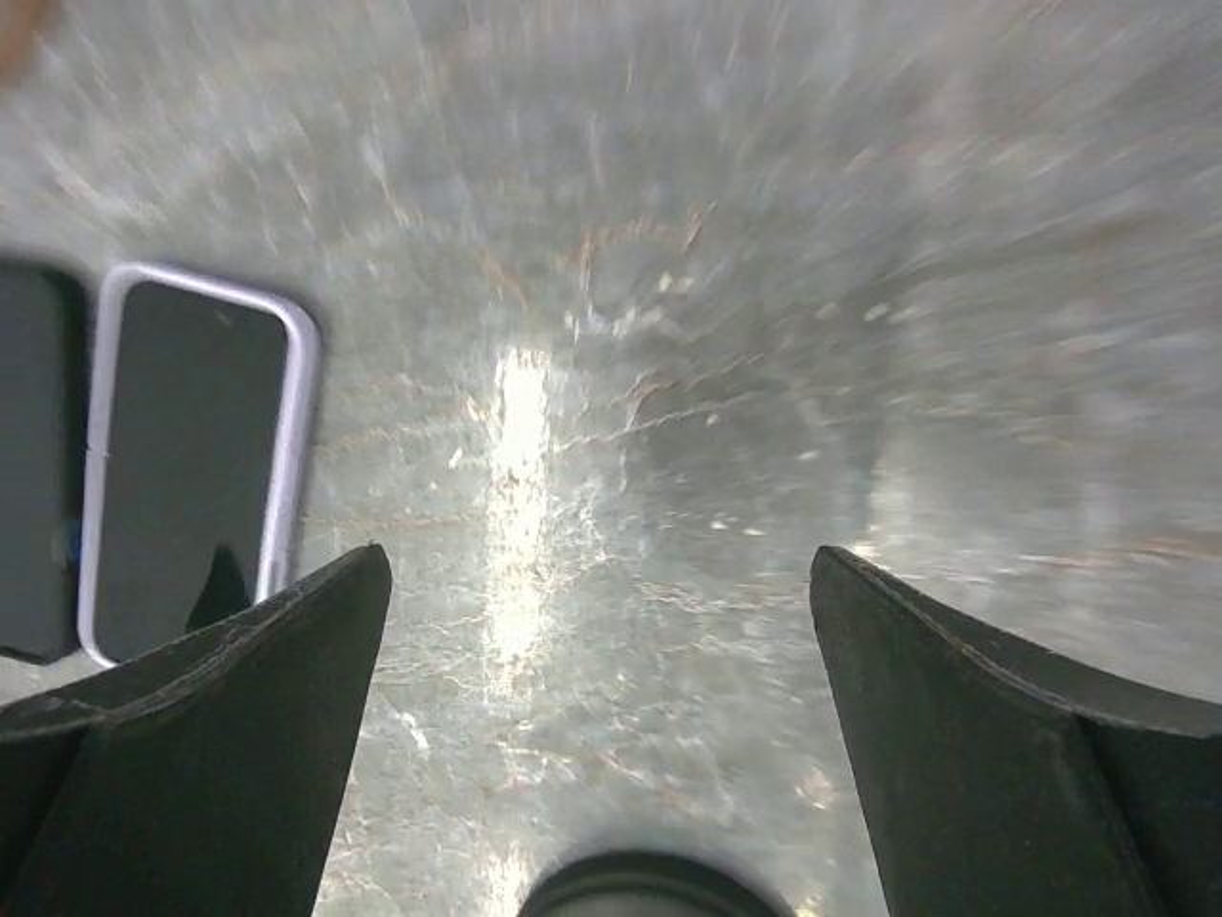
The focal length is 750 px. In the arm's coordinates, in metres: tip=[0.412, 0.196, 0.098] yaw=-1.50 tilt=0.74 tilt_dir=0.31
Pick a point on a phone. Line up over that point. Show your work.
Phone: at (205, 363)
Spot straight below the gripper: (661, 486)
Offset right in the image ≈ -0.155 m
Offset up in the image ≈ 0.040 m
Image right, in the arm's axes = (cos(yaw), sin(yaw)) = (cos(-1.50), sin(-1.50)) = (0.071, -0.997)
Image up, in the arm's axes = (-sin(yaw), cos(yaw)) = (0.997, 0.071)
Move = offset right · image right + offset up · image up = -0.155 · (0.071, -0.997) + 0.040 · (0.997, 0.071) = (0.029, 0.157) m
Target = tip + move = (0.412, 0.196) + (0.029, 0.157) = (0.441, 0.353) m
Length of the move = √(0.029² + 0.157²) = 0.160 m
Lined up already (within 0.02 m)? 0.160 ≥ 0.02, so no
